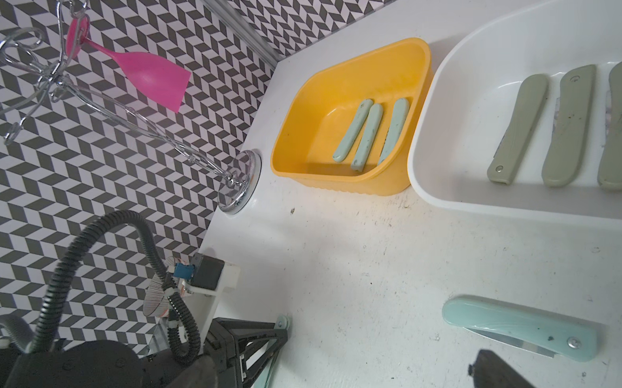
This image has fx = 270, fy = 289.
farther from camera: pixel (415, 35) or pixel (419, 241)? Answer in a sentence. Answer: When pixel (415, 35) and pixel (419, 241) are compared by camera distance, the farther is pixel (415, 35).
Camera distance of pixel (473, 355)? Roughly is fine. Answer in a sentence. Answer: The distance between the camera and pixel (473, 355) comes out to 205 mm.
Give me the range from the camera to pixel (247, 21). Roughly is fine. Answer in a sentence. Answer: The distance from the camera to pixel (247, 21) is 726 mm.
i need the depth for pixel (424, 7)
Roughly is fine. Answer in a sentence. Answer: Pixel (424, 7) lies at roughly 440 mm from the camera.
In this picture, how far from the camera is pixel (299, 5)? Roughly is fine. Answer in a sentence. Answer: Relative to the camera, pixel (299, 5) sits at a depth of 615 mm.
